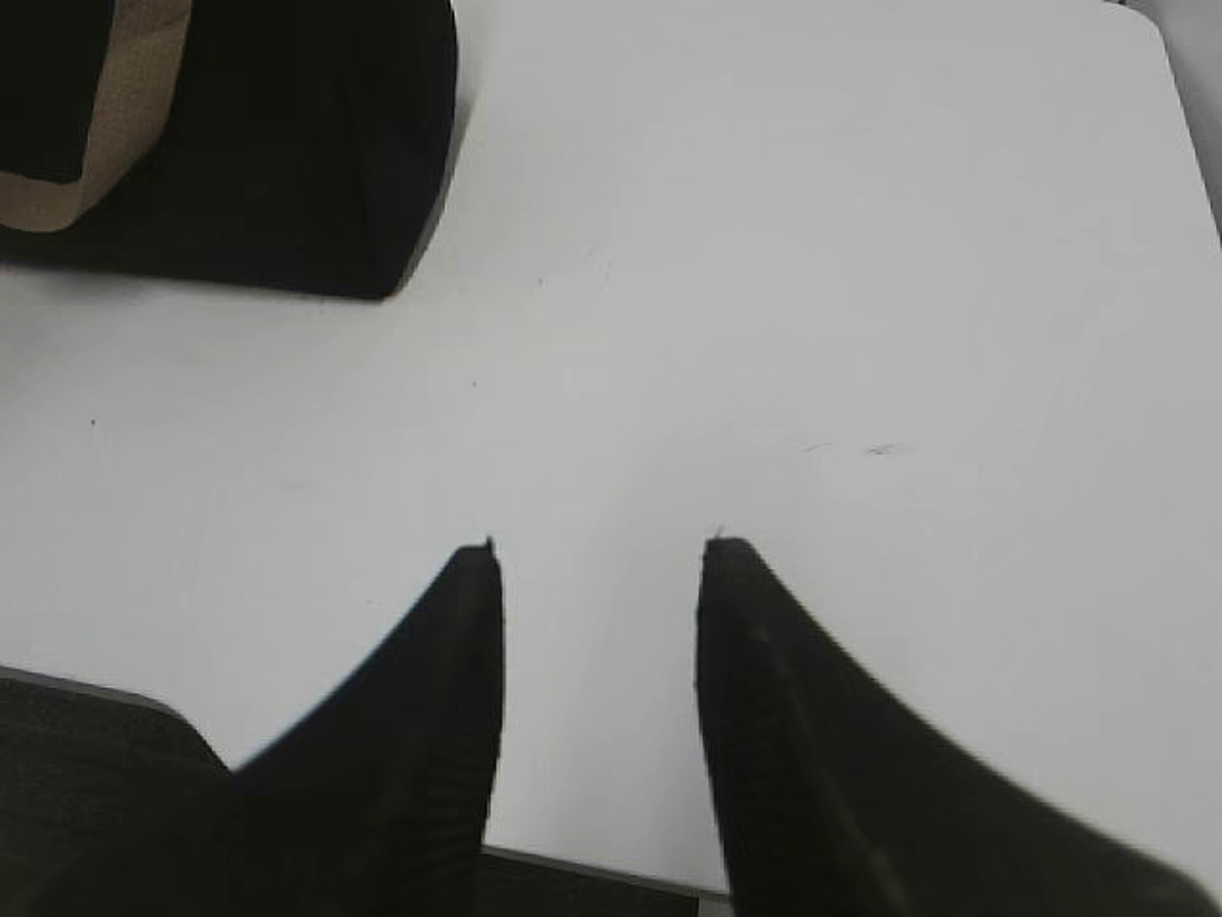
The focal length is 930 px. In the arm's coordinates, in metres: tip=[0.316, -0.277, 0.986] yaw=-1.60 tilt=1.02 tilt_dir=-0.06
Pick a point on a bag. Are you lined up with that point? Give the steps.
Bag: pixel (289, 144)
Where the gripper would land if it went straight down: (560, 878)
Error right in the picture ~ -0.109 m
Error up in the picture ~ 0.243 m
Picture right, in the arm's axes = (cos(yaw), sin(yaw)) = (cos(-1.60), sin(-1.60)) = (-0.029, -1.000)
Picture up, in the arm's axes = (-sin(yaw), cos(yaw)) = (1.000, -0.029)
Move = error right * picture right + error up * picture up = -0.109 * (-0.029, -1.000) + 0.243 * (1.000, -0.029) = (0.246, 0.102) m
Target = tip + move = (0.316, -0.277) + (0.246, 0.102) = (0.562, -0.175) m
Length of the move = sqrt(0.246**2 + 0.102**2) = 0.266 m
Lined up (within 0.02 m)? 0.266 >= 0.02, so no
